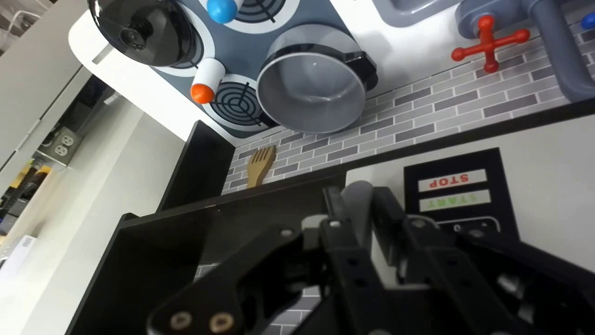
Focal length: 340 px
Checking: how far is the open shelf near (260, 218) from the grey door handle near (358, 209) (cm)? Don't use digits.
Eighteen centimetres
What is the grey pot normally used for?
Cooking food
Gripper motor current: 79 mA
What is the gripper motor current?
79 mA
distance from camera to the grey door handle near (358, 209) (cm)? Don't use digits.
Sixteen centimetres
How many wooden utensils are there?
There is one wooden utensil.
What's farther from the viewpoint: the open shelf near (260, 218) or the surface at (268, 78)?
The surface at (268, 78)
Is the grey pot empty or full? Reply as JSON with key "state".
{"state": "empty"}
